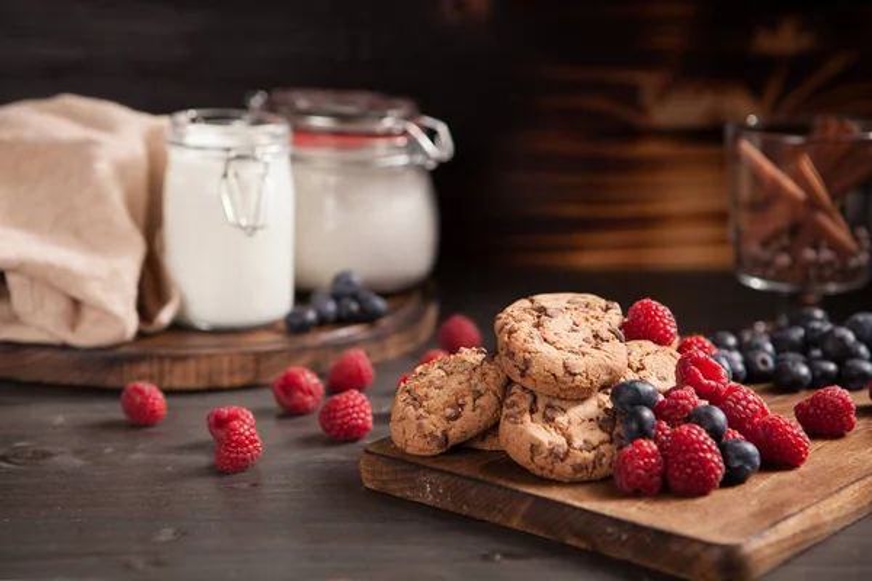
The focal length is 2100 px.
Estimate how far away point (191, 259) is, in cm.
117.1
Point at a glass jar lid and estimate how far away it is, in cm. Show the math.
Location: (358, 127)
Edge pixels: (249, 105), (452, 145)
Apparent size = sqrt((452 - 249)**2 + (145 - 105)**2) = 207 px
Real size ~ 12.4 cm
Distance = focal length * real size / apparent size = 2100 * 12.4 / 207 = 125.8 cm
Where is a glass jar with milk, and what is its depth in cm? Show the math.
Location: (230, 217)
Edge pixels: (224, 109), (233, 327)
Apparent size = sqrt((233 - 224)**2 + (327 - 109)**2) = 218 px
Real size ~ 12.2 cm
Distance = focal length * real size / apparent size = 2100 * 12.2 / 218 = 117.5 cm
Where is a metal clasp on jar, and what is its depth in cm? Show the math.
Location: (244, 191)
Edge pixels: (244, 153), (246, 234)
Apparent size = sqrt((246 - 244)**2 + (234 - 153)**2) = 81 px
Real size ~ 4.5 cm
Distance = focal length * real size / apparent size = 2100 * 4.5 / 81 = 116.7 cm
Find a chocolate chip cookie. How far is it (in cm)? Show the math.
Location: (561, 343)
Edge pixels: (497, 337), (625, 350)
Apparent size = sqrt((625 - 497)**2 + (350 - 337)**2) = 129 px
Real size ~ 5.9 cm
Distance = focal length * real size / apparent size = 2100 * 5.9 / 129 = 96.0 cm
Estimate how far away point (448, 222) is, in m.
1.421
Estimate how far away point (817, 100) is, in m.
1.400
